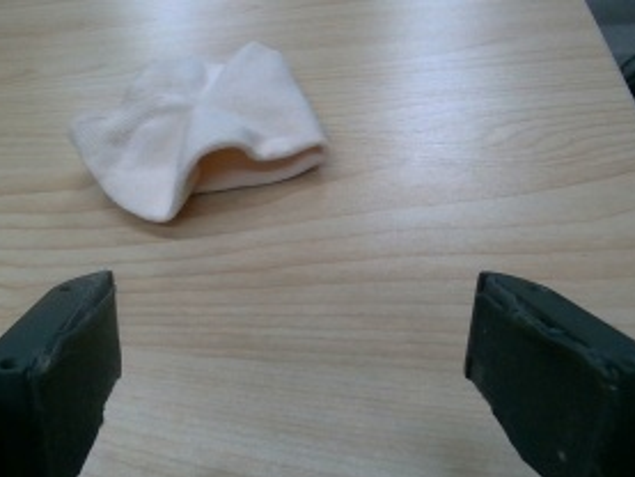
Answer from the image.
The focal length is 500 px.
1. Does the cream-coloured cloth near (212,129) fit in 8 in of space side to side? True or false?
True
2. Tell me how far into the scene the cream-coloured cloth near (212,129) sits, measured from the camera. (in inches) No need to be exact.
About 7 in
